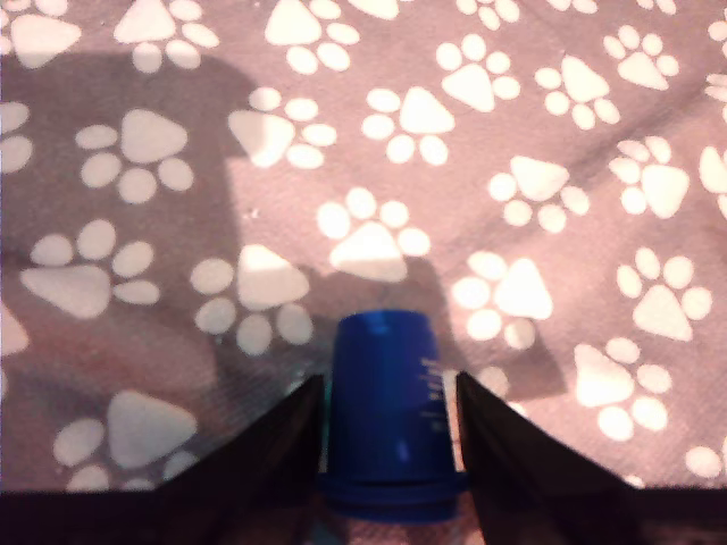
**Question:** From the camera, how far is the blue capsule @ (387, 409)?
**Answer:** 106 mm

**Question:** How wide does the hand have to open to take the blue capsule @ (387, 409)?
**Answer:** 27 mm

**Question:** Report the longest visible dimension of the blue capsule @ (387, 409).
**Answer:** 44 mm

